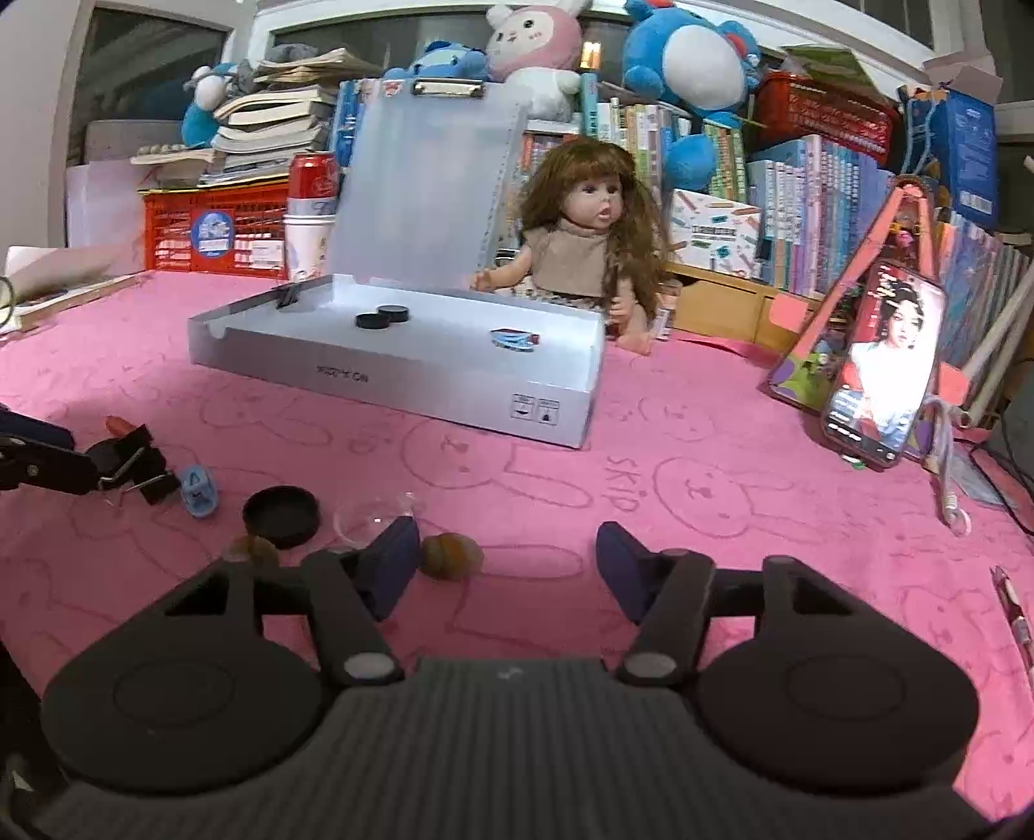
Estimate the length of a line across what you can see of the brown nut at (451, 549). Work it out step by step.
Real span: about 1.8 cm
Endpoints: (451, 532), (451, 581)
Apparent span = 581 - 532 = 49 px
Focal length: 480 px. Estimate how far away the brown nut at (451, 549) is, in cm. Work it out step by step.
Distance from the camera = focal length * real span / apparent span = 480 * 1.8 / 49 = 17.6 cm
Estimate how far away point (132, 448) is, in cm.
16.2
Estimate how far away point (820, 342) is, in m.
0.377
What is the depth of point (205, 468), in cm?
20.3
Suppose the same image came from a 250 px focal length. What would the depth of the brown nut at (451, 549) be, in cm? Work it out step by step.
Distance from the camera = focal length * real span / apparent span = 250 * 1.8 / 49 = 9.2 cm
